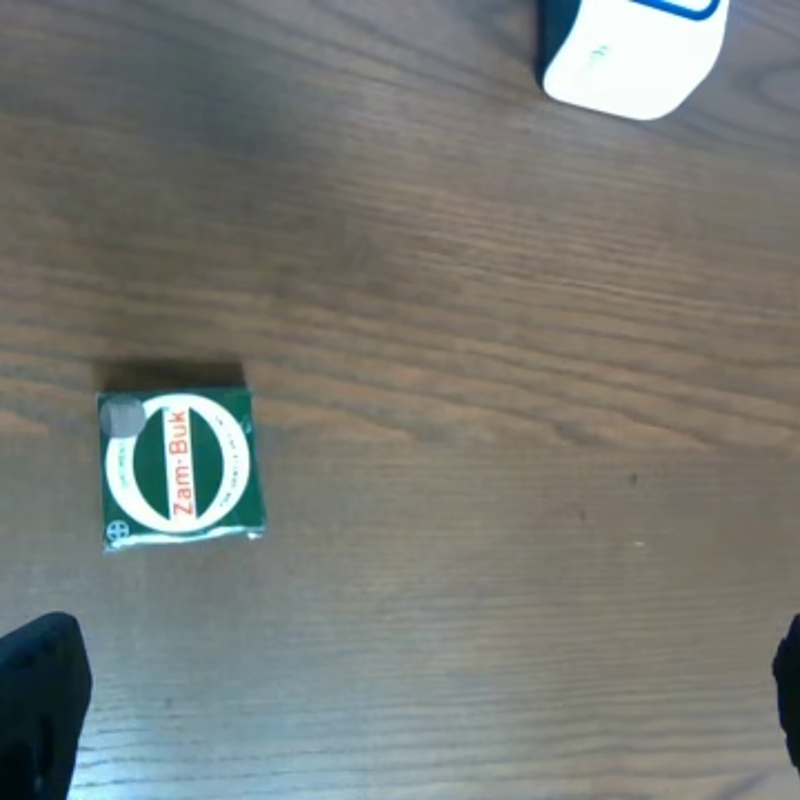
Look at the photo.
Question: How wide is the small green box from the gripper's point of view?
[1] 102 millimetres
[2] 59 millimetres
[3] 35 millimetres
Answer: [2]

Question: Could you estimate how far the small green box is from the camera?
[1] 293 millimetres
[2] 469 millimetres
Answer: [1]

